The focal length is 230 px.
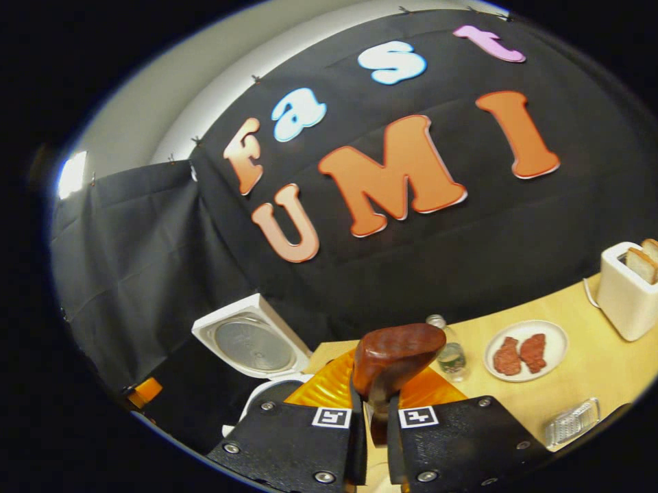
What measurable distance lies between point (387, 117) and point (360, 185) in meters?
0.261

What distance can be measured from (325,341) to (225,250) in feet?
2.605

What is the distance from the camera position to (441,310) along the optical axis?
2.148ft

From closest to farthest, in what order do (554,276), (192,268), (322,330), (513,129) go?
(513,129) → (554,276) → (192,268) → (322,330)

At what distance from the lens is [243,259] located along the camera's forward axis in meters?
1.136

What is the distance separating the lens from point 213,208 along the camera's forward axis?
113.1 cm

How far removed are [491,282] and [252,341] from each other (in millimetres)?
690

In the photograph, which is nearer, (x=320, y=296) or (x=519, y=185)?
(x=519, y=185)

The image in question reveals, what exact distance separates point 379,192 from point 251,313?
50.2 centimetres

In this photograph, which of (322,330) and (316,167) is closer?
(316,167)

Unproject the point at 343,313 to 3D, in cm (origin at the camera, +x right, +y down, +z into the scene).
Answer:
(5.5, 32.9, 90.5)

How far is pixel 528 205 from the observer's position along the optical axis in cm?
41.2

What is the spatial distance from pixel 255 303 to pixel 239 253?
32.46 inches

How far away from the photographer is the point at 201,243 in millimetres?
1046

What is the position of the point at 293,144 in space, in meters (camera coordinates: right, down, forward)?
(-0.151, -0.425, 0.727)

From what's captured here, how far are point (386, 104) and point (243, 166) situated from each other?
68.6 cm

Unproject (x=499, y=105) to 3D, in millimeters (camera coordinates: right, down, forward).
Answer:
(449, -475, 350)

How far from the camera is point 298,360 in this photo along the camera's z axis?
401mm

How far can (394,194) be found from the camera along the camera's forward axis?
60.3cm

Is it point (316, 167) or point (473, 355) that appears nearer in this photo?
point (473, 355)

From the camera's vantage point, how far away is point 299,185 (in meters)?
0.770

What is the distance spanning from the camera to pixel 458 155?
1.555ft

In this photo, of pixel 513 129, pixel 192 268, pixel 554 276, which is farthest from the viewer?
pixel 192 268
